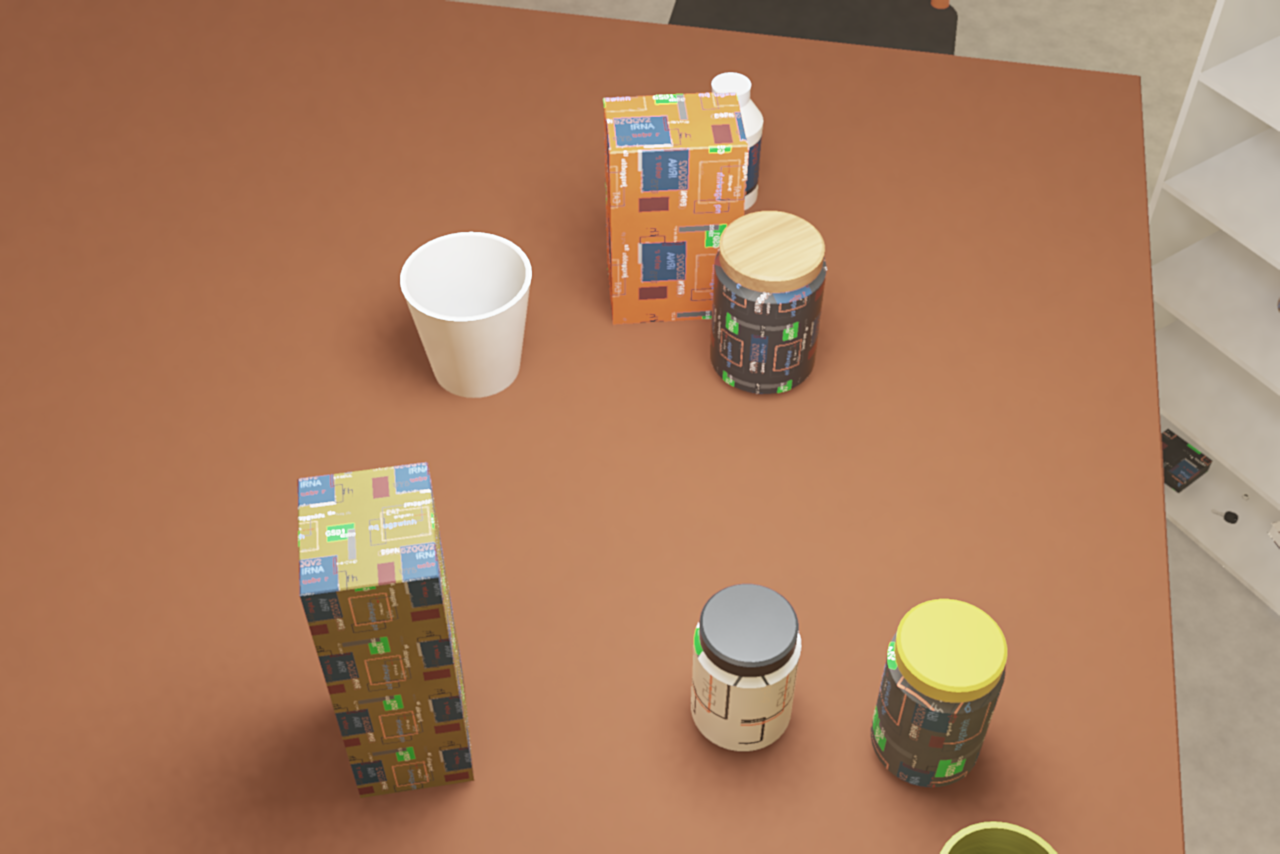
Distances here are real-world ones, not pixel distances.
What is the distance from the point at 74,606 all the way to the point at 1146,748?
677 millimetres

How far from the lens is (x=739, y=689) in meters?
0.816

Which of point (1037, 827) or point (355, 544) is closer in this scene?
point (355, 544)

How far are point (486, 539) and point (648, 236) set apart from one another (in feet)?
0.821

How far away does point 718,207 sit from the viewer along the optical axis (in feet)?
3.406

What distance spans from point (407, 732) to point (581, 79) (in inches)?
28.22

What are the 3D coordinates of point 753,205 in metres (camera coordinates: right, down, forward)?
(0.094, -0.184, 1.211)

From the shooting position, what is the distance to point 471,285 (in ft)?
3.524

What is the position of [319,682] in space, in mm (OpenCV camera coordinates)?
(-199, 159, 905)

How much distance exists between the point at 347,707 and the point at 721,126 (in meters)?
0.478

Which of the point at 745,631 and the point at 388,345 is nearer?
the point at 745,631

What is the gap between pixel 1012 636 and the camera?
928 mm

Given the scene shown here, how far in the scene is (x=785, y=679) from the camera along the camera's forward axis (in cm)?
82.3

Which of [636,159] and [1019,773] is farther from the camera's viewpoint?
[636,159]

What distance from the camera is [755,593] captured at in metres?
0.833

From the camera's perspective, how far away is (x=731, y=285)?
3.286 ft

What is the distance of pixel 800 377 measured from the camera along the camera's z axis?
106.1cm
